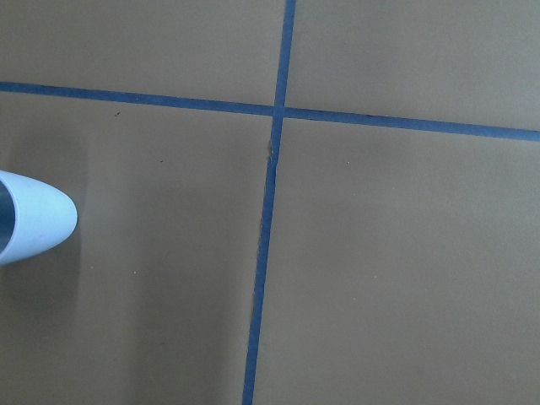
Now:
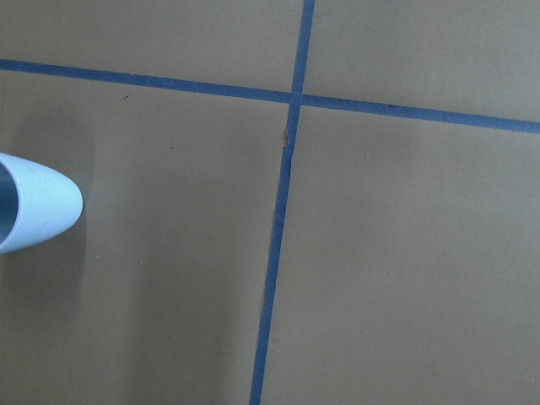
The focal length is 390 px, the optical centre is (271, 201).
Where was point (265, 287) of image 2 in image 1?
[254, 292]
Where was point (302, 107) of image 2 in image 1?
[285, 119]
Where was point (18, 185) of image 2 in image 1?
[15, 199]
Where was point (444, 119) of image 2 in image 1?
[419, 127]
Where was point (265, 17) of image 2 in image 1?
[247, 35]
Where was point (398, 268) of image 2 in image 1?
[381, 270]
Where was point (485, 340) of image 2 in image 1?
[467, 338]
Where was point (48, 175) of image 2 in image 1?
[43, 189]
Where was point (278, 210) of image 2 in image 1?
[265, 218]
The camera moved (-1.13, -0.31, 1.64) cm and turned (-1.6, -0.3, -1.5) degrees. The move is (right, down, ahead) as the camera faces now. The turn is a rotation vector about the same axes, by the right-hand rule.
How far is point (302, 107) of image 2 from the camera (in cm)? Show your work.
Match in image 1: (285, 119)
Lens distortion: small
With the camera's turn undone = (285, 119) rotated by (1.6, 0.3, 1.5) degrees = (289, 108)
Disparity in x = 289 - 302 = -13 px
Pixels from centre = 289 - 271 = 18 px
Depth = (focal length × move right - pixels from centre × move ahead) / disparity = (390 × (-1.13) - 18 × 1.64) / (-13) = (-440.7 - 29.52) / (-13) = -470.22 / (-13) = 36.2 cm
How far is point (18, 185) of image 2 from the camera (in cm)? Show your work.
Match in image 1: (15, 199)
Lens distortion: small
With the camera's turn undone = (15, 199) rotated by (1.6, 0.3, 1.5) degrees = (18, 181)
Disparity in y = 181 - 185 = -4 px, too small to triangulate
Estimated depth ≈ 26.6 cm
